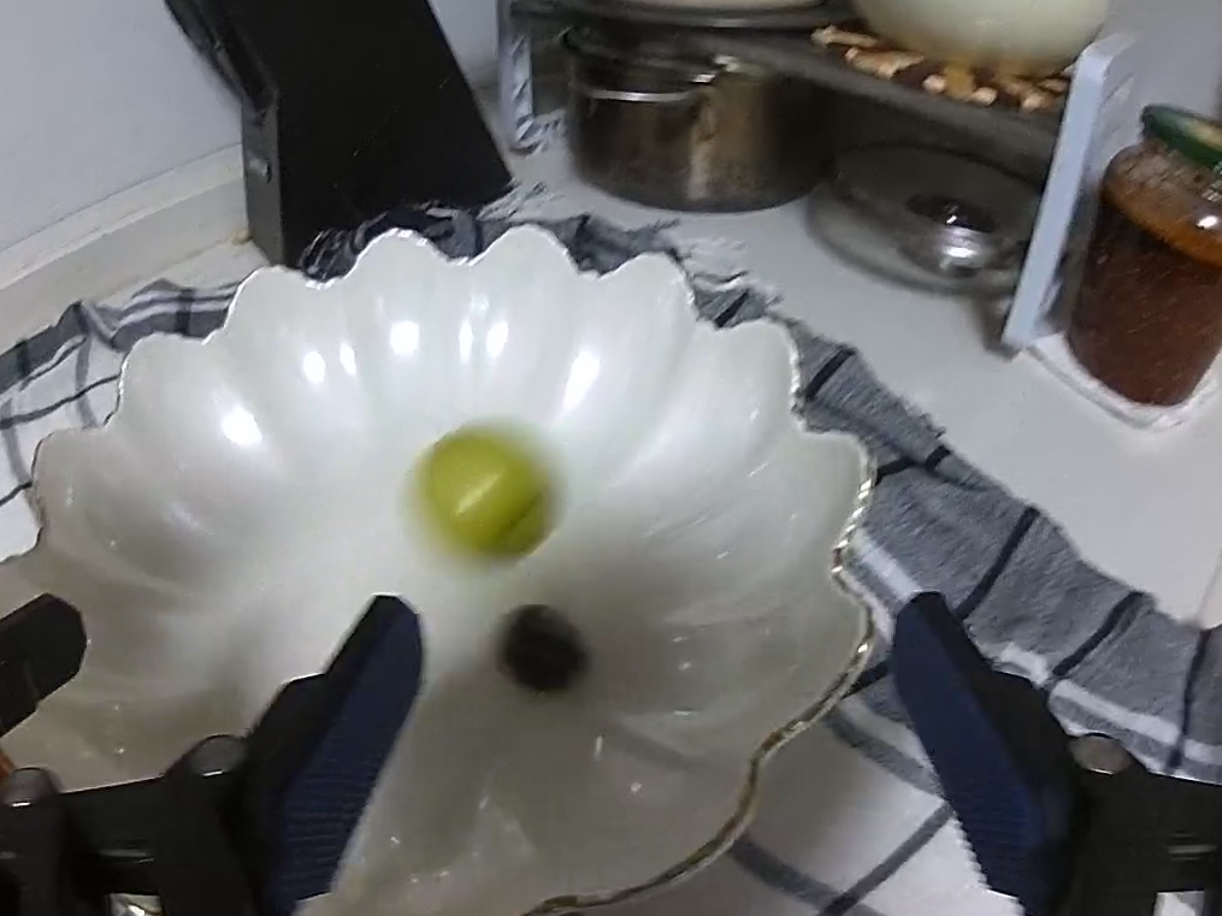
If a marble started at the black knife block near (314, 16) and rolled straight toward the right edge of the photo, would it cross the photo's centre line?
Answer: yes
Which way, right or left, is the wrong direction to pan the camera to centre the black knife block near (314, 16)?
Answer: right
